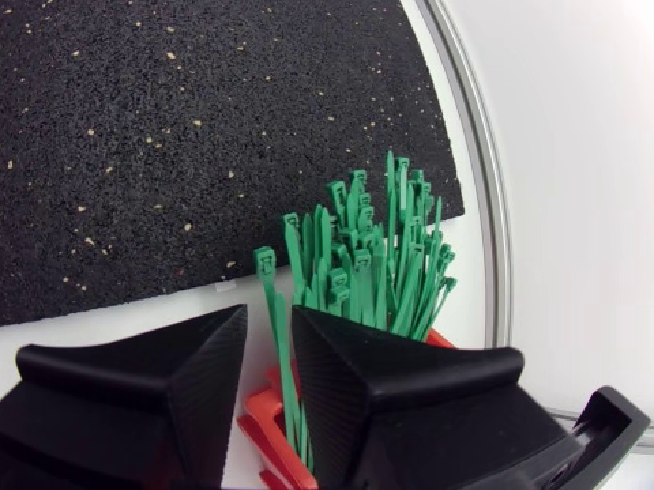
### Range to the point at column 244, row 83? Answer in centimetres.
Around 20.4 cm.

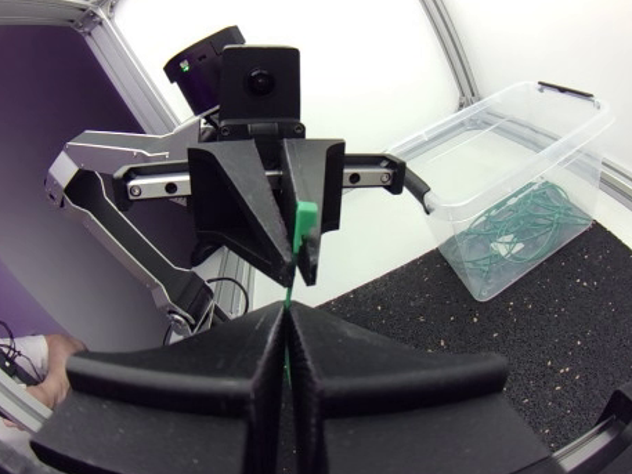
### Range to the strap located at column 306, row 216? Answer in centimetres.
Around 8.9 cm.

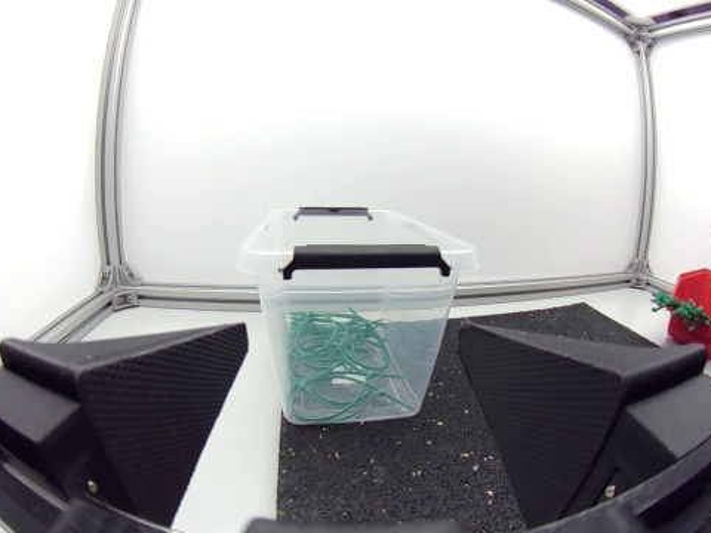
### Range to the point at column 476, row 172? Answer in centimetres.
Around 62.5 cm.

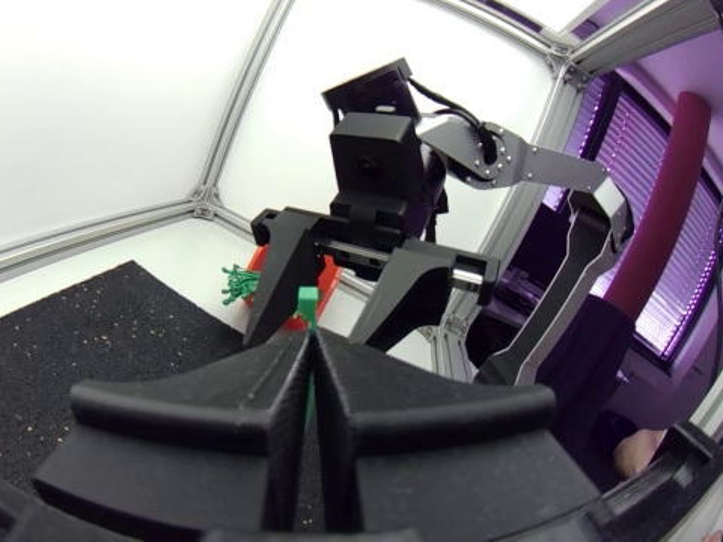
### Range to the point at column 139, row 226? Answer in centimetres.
Around 59.5 cm.

